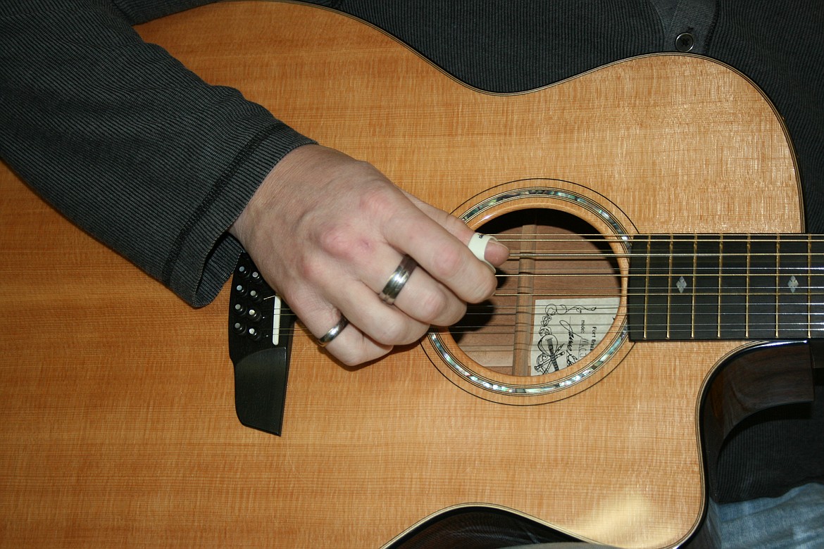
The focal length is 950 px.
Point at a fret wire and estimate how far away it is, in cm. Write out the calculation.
Location: (808, 286)
Edge pixels: (809, 234), (809, 338)
Apparent size = 338 - 234 = 104 px
Physical size: about 5.6 cm
Depth = focal length * physical size / apparent size = 950 * 5.6 / 104 = 51.2 cm
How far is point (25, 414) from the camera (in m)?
0.587
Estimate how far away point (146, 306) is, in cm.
58.9
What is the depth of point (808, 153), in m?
0.582
